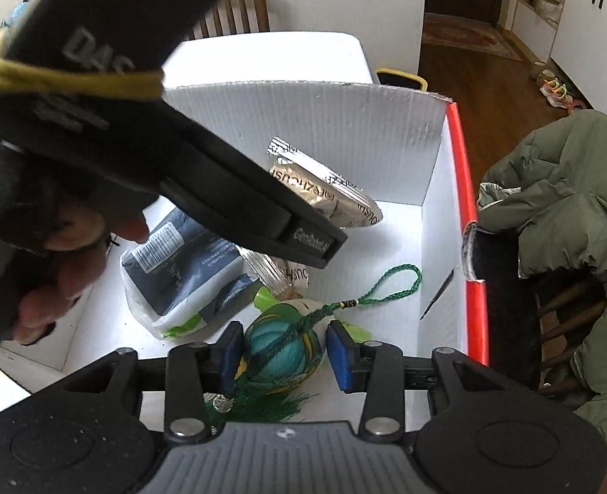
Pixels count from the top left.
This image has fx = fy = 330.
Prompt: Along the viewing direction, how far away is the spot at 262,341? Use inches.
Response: 5.0 inches

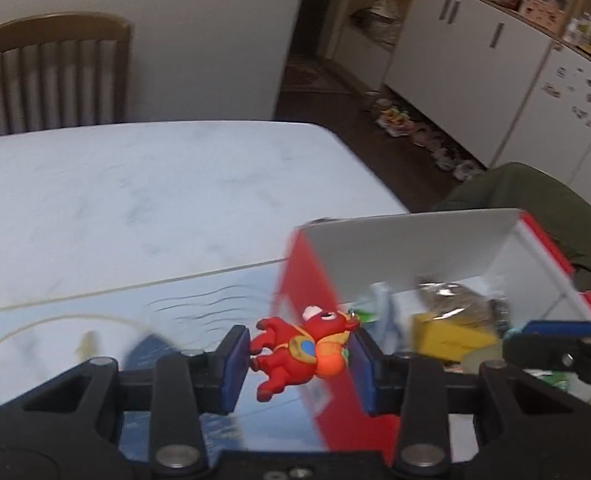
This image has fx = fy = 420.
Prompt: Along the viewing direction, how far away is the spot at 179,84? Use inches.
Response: 48.4 inches

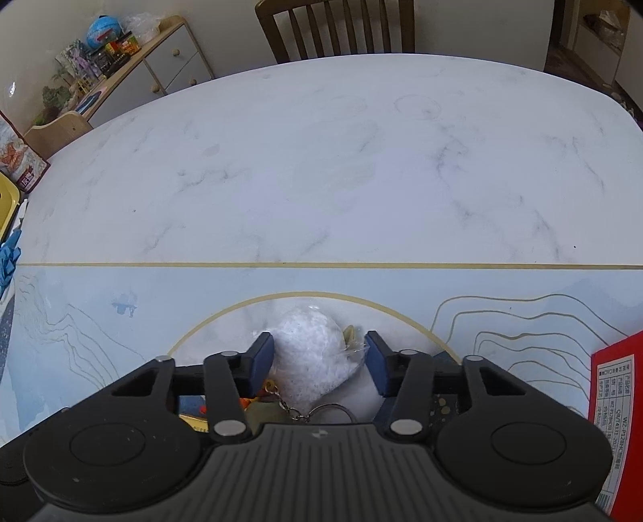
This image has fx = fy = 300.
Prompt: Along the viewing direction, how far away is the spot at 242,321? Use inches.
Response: 7.6 inches

